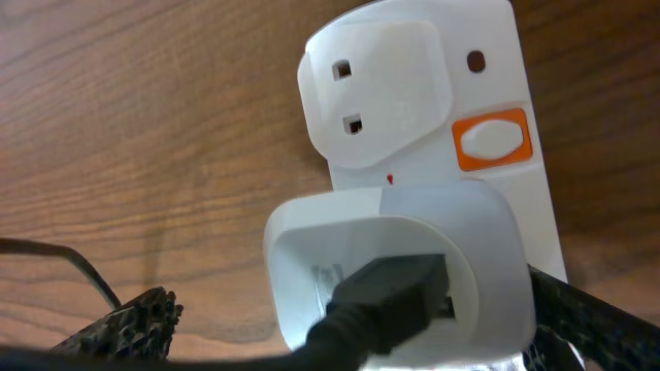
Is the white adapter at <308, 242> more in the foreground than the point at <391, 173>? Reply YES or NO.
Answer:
YES.
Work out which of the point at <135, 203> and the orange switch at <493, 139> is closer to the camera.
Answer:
The orange switch at <493, 139>.
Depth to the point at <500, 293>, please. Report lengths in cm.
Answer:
7.1 centimeters.
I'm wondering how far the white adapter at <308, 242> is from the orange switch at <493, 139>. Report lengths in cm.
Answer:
6.3 centimeters.
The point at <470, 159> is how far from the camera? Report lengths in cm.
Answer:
10.1 centimeters.
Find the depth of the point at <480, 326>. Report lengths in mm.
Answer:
72 millimeters.
